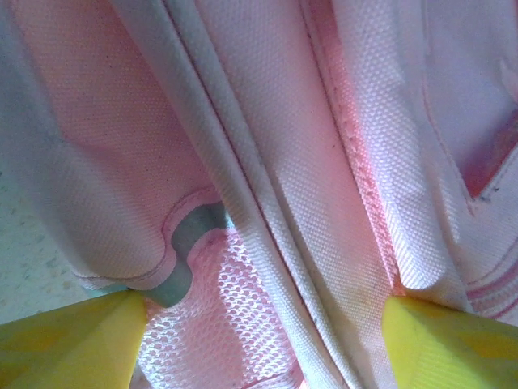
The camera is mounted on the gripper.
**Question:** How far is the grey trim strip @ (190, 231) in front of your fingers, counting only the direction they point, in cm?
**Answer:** 1.0cm

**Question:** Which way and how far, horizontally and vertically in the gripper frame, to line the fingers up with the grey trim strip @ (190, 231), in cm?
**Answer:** left by 2.2cm, up by 2.1cm

